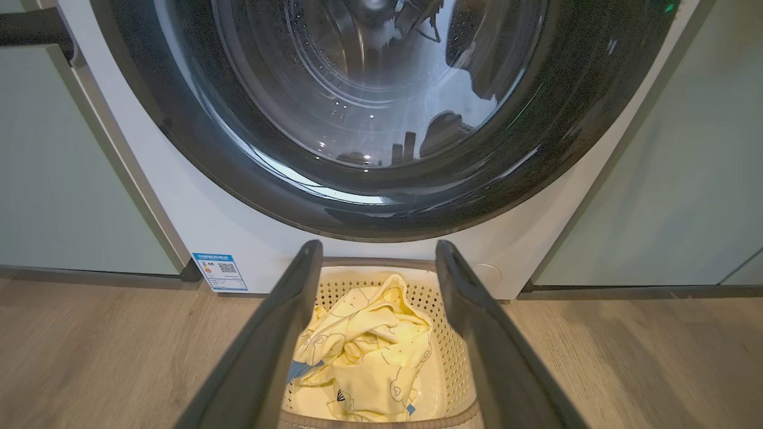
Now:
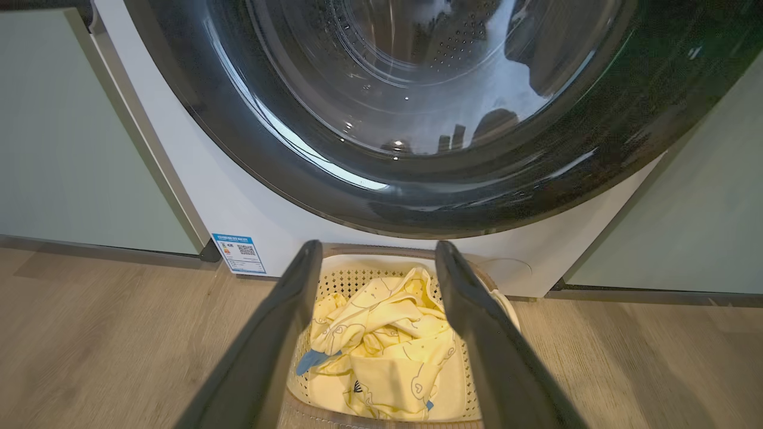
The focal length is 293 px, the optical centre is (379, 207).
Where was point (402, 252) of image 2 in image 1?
[376, 262]
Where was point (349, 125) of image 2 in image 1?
[322, 144]
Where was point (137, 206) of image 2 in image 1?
[117, 229]
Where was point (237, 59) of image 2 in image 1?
[213, 90]
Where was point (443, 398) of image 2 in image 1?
[424, 402]
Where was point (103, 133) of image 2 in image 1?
[83, 159]
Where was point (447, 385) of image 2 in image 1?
[427, 387]
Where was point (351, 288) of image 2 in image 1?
[332, 300]
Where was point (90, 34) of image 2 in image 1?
[72, 68]
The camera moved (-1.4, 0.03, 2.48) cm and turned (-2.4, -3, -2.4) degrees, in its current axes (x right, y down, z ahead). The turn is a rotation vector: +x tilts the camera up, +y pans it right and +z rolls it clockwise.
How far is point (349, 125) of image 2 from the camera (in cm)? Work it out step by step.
In image 1: (322, 144)
Lens distortion: small
Without the rotation = (322, 144) rotated by (2.4, 3, 2.4) degrees = (340, 130)
Shift in x = 340 − 349 = -9 px, too small to triangulate
Depth ≈ 31.2 cm
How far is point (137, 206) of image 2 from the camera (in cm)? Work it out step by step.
In image 1: (117, 229)
Lens distortion: too large to triangulate
Depth ≈ 43.0 cm
